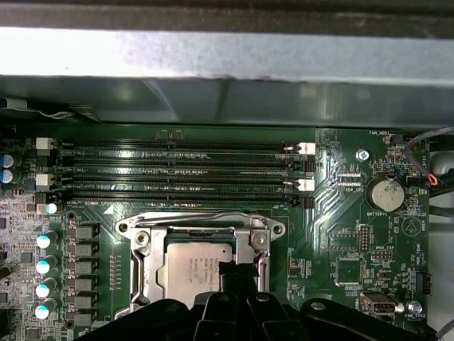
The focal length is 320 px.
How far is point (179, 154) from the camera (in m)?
0.19
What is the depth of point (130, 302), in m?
0.19
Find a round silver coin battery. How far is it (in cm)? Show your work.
Pixel: (385, 194)
Endpoints: (376, 183), (400, 207)
Size in pixels = sqrt((400 - 376)^2 + (207 - 183)^2) = 34 px
Physical size ≈ 2.0 cm
Depth = focal length * physical size / size in pixels = 320 * 2.0 / 34 = 18.8 cm
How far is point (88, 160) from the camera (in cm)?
19.0
